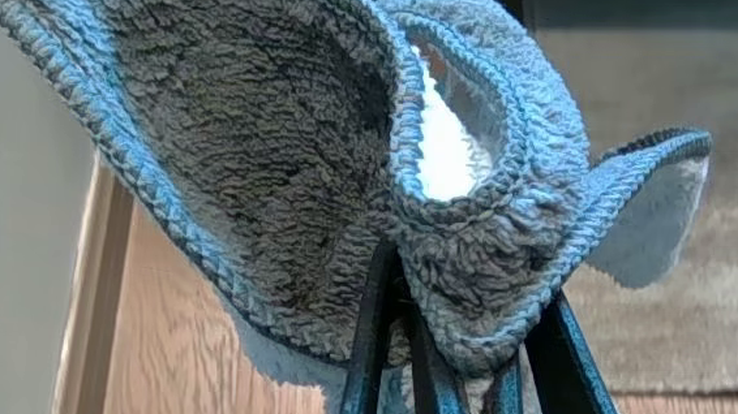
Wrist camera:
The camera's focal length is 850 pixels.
Distance between the spot at pixel 623,90 and the spot at pixel 642,113 please
[a] 33 mm [b] 51 mm [c] 22 mm [d] 14 mm
a
Not the pixel distance, the real one: how far is the spot at pixel 627,99 from the spot at pixel 627,77?
[a] 29 mm [b] 62 mm [c] 289 mm [d] 134 mm
a
At what distance from the camera does the spot at pixel 622,310 appear?
[a] 1301 mm [b] 770 mm
b
I'd like the distance from the camera to the spot at pixel 4,259.
[a] 382 mm [b] 594 mm
b
please estimate depth for the spot at pixel 623,90
[a] 1949 mm [b] 888 mm
b
